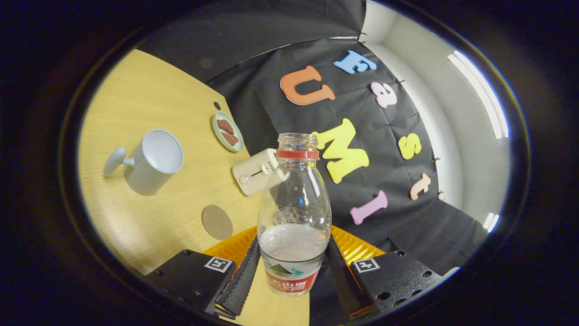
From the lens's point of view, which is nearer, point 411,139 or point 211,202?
point 211,202

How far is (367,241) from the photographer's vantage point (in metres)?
0.891

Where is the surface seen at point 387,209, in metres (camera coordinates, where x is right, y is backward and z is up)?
(0.681, -0.884, -0.345)

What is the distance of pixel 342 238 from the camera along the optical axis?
0.106 meters

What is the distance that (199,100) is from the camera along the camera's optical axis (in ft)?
1.604

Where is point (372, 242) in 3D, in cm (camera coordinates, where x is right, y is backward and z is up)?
(60.1, -89.3, -65.0)

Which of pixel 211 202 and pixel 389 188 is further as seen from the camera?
pixel 389 188

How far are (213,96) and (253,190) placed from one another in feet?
2.124

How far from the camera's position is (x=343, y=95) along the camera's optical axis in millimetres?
823

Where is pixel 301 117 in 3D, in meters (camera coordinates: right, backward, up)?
(0.042, -0.807, 0.335)

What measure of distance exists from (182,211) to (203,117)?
446mm

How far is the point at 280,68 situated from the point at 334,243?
1059 millimetres

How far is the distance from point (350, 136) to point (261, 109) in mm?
562

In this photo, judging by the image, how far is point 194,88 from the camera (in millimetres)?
468

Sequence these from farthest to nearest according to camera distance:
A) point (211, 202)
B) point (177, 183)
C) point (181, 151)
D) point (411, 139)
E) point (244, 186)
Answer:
point (411, 139) → point (244, 186) → point (211, 202) → point (177, 183) → point (181, 151)

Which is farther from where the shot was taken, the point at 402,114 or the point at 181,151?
the point at 402,114

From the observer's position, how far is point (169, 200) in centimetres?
19.9

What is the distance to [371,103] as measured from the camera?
2.763 ft

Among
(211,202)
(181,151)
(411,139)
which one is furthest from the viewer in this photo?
(411,139)

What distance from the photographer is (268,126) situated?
2.606 ft

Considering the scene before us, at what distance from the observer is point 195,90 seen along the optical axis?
1.544ft

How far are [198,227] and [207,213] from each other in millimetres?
57

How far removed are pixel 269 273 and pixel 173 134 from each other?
405 millimetres
